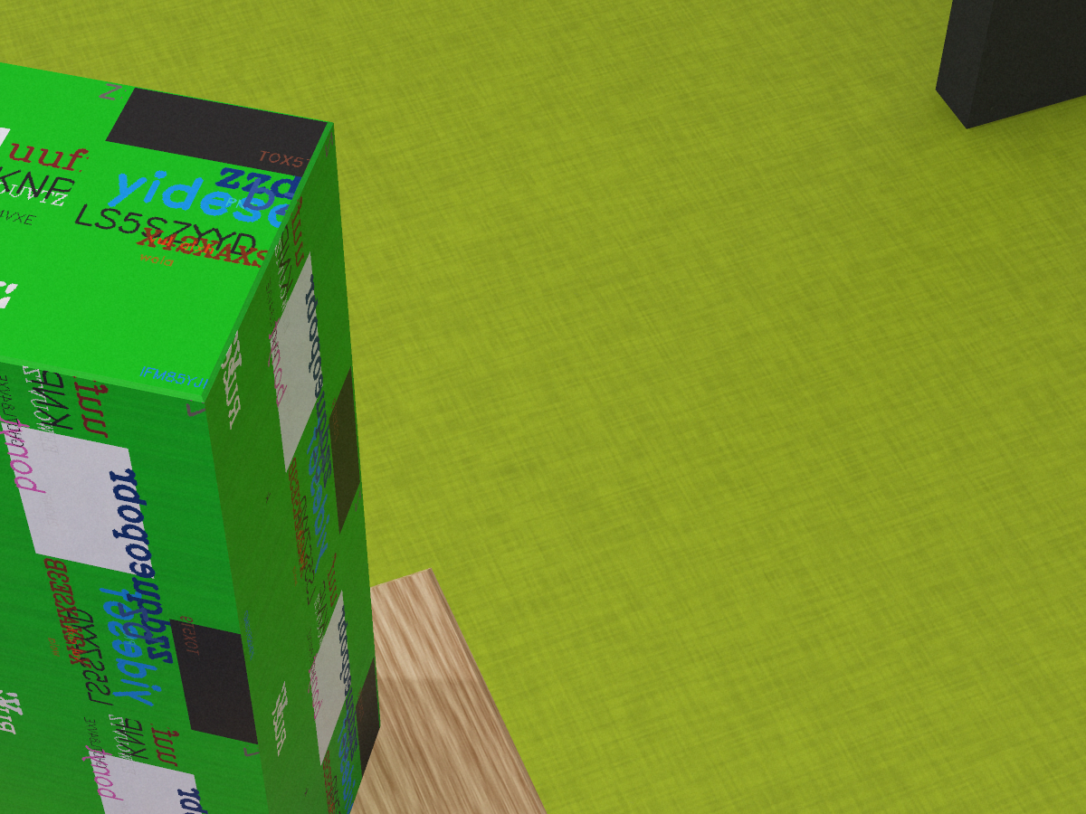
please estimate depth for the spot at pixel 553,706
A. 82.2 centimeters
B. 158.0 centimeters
B. 158.0 centimeters
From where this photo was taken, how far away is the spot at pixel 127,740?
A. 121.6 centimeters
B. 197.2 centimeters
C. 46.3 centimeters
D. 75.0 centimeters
C. 46.3 centimeters
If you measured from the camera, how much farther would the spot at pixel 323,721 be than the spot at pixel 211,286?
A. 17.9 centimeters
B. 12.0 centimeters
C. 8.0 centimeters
B. 12.0 centimeters
